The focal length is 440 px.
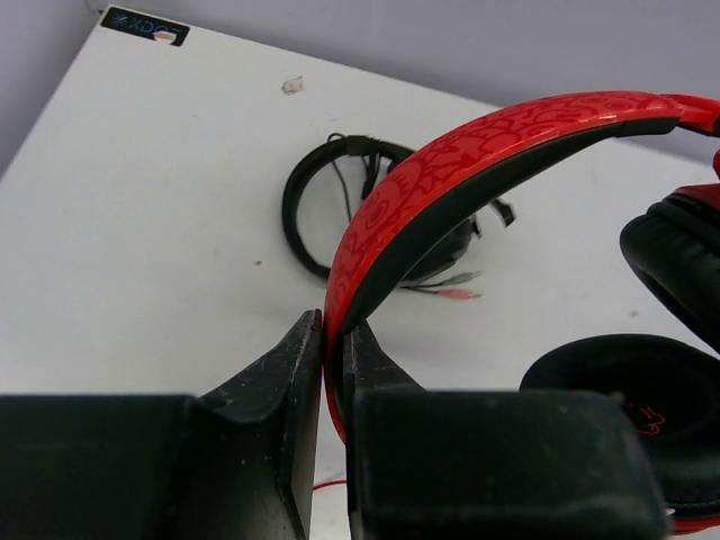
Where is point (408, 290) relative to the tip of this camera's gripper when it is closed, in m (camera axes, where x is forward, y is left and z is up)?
(0.317, -0.066, -0.001)

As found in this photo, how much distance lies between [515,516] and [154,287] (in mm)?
477

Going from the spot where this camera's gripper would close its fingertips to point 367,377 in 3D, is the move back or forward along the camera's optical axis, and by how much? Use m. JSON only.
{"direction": "back", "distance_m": 0.061}

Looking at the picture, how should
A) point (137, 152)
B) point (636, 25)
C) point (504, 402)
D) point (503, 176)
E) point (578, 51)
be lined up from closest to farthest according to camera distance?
point (504, 402)
point (503, 176)
point (636, 25)
point (578, 51)
point (137, 152)

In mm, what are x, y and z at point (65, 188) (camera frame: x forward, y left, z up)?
(484, 316, 95)

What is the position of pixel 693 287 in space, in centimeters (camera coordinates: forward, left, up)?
(13.4, -10.5, -0.4)

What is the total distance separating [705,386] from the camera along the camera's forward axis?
152 mm

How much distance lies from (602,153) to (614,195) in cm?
5.7

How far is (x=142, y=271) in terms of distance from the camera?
459 mm

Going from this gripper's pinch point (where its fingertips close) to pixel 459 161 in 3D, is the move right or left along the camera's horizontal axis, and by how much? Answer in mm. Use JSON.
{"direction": "right", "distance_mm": 32}

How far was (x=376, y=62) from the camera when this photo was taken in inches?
21.60

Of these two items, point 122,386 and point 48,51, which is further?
point 48,51

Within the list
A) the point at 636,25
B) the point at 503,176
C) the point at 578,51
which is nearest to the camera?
the point at 503,176

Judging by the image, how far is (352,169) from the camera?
50.3 centimetres

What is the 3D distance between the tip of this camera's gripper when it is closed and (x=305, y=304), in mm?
311

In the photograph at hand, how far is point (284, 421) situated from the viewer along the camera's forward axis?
66 mm

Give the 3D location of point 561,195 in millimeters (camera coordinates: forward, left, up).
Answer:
(512, -246, 92)

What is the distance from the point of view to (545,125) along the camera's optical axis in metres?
0.108

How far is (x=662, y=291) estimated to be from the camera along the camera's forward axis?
0.155m

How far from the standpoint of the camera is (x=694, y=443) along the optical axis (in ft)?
0.461

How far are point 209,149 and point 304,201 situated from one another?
0.130m

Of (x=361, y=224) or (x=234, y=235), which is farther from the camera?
(x=234, y=235)

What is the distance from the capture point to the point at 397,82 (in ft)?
1.802

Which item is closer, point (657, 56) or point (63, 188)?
point (657, 56)

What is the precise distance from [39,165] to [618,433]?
1.981ft

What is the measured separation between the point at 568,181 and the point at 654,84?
0.126 meters

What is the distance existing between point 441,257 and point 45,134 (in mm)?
469
